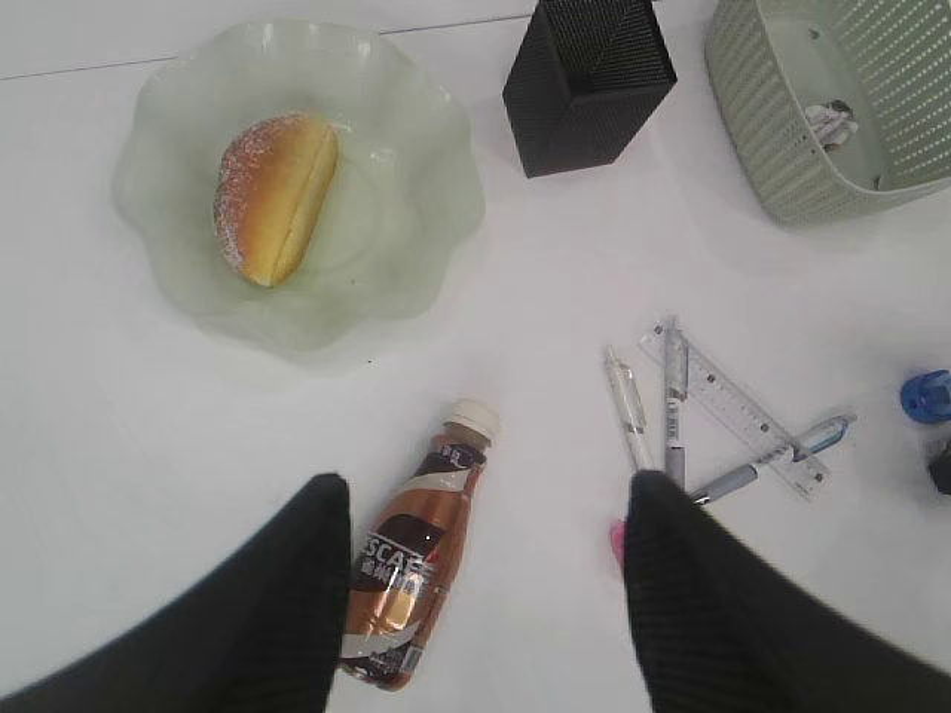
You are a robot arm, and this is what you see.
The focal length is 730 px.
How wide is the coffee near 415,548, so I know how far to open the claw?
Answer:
About 53mm
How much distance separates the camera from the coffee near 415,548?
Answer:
About 406mm
